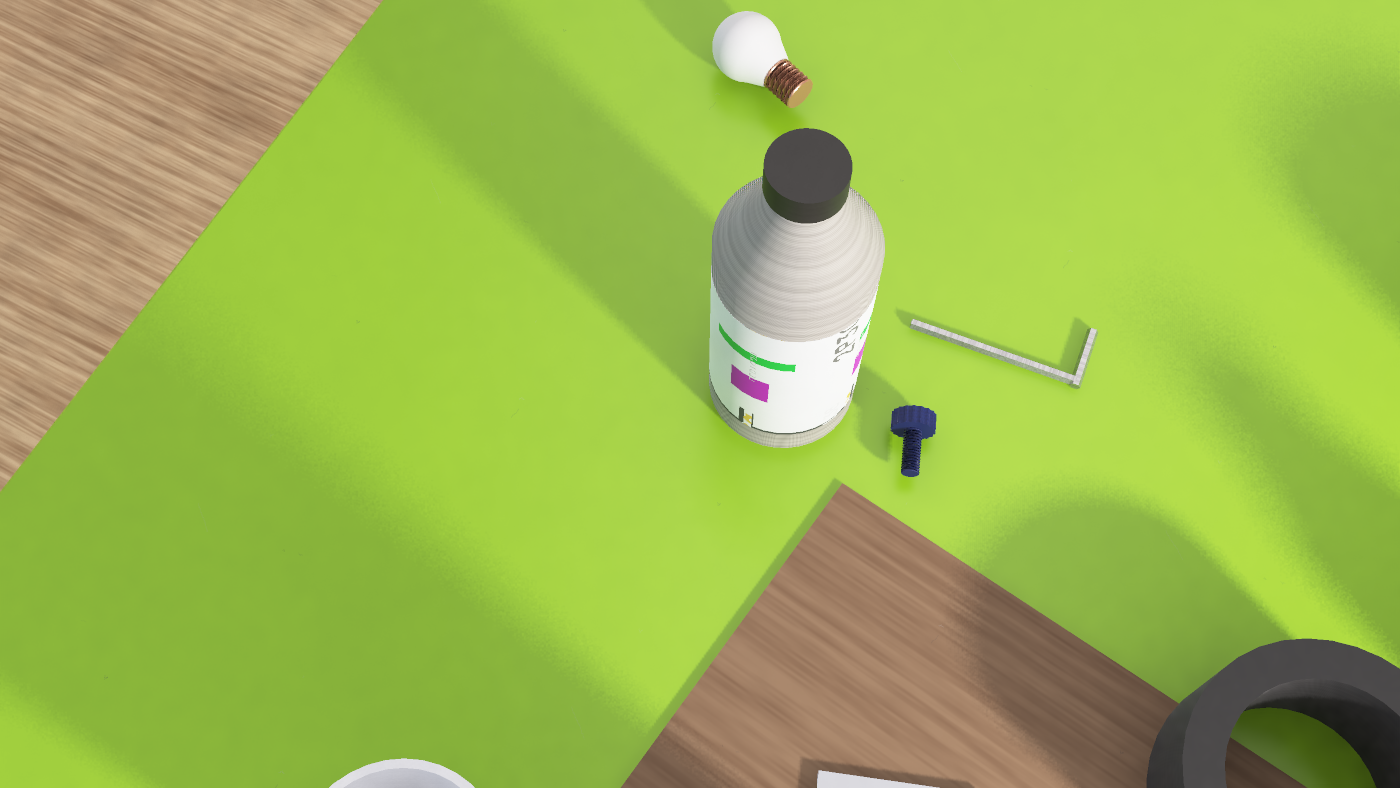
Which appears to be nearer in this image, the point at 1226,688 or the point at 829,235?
the point at 829,235

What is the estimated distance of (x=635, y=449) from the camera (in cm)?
65.1

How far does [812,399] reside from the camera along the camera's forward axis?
0.608 m

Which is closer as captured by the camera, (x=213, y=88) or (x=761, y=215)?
(x=761, y=215)

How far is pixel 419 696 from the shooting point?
606mm

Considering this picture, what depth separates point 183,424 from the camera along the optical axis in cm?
65.5

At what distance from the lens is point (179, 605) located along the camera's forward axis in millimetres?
621

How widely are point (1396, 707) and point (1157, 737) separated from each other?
0.290 ft

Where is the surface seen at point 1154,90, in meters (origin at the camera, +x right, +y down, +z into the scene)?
(0.220, -0.147, 0.729)

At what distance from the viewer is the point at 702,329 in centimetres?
67.5

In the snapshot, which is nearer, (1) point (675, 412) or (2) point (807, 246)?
(2) point (807, 246)

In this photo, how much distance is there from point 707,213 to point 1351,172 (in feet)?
0.999

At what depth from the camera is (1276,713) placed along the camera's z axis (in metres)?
0.604

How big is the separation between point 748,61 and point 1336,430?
1.019ft

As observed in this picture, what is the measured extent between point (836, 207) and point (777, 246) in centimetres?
2.7

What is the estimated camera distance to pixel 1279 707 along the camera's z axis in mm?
602

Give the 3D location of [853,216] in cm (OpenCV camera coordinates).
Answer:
(5.4, -6.3, 53.1)
